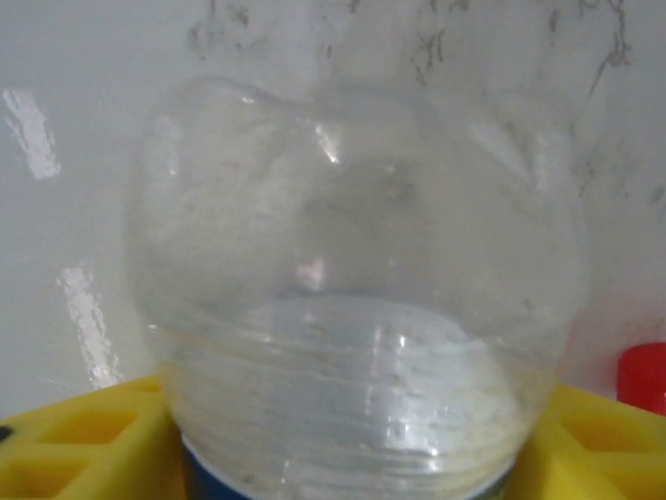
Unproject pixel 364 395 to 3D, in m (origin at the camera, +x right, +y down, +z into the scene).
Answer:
(0.004, 0.018, 0.055)

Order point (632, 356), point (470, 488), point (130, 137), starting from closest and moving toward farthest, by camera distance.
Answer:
point (470, 488)
point (130, 137)
point (632, 356)

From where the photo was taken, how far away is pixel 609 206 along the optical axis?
4.03 inches

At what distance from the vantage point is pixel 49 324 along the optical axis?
3.77 inches

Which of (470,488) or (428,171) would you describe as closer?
(470,488)

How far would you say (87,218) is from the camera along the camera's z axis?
90mm

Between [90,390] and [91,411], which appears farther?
[90,390]

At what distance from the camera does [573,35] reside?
0.294ft

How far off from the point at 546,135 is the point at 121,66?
90 mm

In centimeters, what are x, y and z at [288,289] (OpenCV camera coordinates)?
(-1.0, 0.9, 9.6)

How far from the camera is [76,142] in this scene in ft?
0.281

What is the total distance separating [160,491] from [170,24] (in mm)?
84

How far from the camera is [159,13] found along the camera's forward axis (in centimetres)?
8.1

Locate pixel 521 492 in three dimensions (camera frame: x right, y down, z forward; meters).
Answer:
(0.031, 0.040, 0.070)

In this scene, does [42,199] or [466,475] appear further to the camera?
[42,199]

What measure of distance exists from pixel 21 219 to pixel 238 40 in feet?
0.189

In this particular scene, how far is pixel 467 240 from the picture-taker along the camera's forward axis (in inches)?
3.86

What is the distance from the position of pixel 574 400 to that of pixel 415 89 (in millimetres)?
67

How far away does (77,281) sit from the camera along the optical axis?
94 millimetres

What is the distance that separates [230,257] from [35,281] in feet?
0.139

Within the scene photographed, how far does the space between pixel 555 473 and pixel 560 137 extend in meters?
0.071

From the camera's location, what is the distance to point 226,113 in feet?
0.286

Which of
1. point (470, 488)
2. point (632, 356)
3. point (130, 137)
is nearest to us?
point (470, 488)
